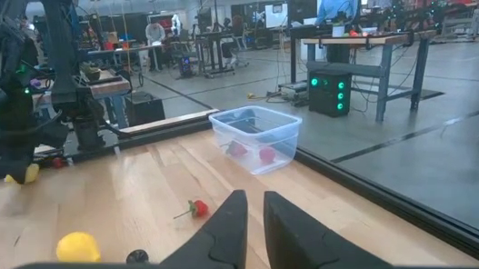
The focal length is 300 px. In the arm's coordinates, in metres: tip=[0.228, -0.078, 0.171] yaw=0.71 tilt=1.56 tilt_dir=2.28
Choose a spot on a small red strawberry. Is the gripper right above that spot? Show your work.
Small red strawberry: pixel (267, 153)
Spot straight below the gripper: below the image
Offset right in the image ~ 0.051 m
Offset up in the image ~ 0.411 m
Image right, in the arm's axes = (cos(yaw), sin(yaw)) = (cos(0.71), sin(0.71)) = (0.758, 0.652)
Image up, in the arm's axes = (-sin(yaw), cos(yaw)) = (-0.652, 0.758)
Move = offset right * image right + offset up * image up = 0.051 * (0.758, 0.652) + 0.411 * (-0.652, 0.758) = (-0.229, 0.345) m
Target = tip + move = (0.228, -0.078) + (-0.229, 0.345) = (-0.001, 0.267) m
Distance to move = sqrt((-0.229)**2 + 0.345**2) = 0.414 m
Lined up (within 0.02 m)? 0.414 >= 0.02, so no
